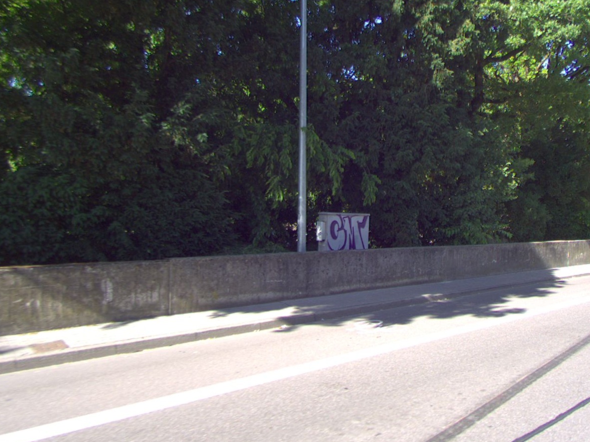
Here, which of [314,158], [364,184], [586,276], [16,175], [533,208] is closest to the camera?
[16,175]

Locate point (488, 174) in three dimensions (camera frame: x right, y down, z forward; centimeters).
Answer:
(542, -126, 1355)

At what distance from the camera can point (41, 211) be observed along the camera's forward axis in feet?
25.3

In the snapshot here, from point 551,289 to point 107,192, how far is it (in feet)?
30.2

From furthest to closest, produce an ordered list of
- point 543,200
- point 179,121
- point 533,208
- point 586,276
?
1. point 543,200
2. point 533,208
3. point 586,276
4. point 179,121

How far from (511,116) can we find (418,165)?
607 centimetres

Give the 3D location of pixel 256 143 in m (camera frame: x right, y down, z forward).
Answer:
(-0.74, -1.46, 9.74)

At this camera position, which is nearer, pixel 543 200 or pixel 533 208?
pixel 533 208

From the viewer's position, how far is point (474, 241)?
12574mm

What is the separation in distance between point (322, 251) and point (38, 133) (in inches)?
193

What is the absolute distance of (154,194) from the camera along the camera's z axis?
28.2 feet

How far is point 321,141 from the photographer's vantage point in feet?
37.2

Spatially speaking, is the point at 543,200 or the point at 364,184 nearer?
the point at 364,184

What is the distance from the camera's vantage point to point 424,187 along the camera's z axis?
478 inches

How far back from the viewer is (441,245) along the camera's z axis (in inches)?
441

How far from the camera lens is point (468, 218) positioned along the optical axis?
12.5 meters

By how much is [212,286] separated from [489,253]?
788 cm

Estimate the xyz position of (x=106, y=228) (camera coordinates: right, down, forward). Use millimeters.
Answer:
(-3094, 117, 8321)

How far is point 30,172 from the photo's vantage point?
7.57 m

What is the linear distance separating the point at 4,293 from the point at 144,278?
1665 millimetres

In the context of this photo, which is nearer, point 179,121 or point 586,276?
point 179,121

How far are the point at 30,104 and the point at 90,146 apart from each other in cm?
94

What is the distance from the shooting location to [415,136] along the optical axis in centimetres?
1151
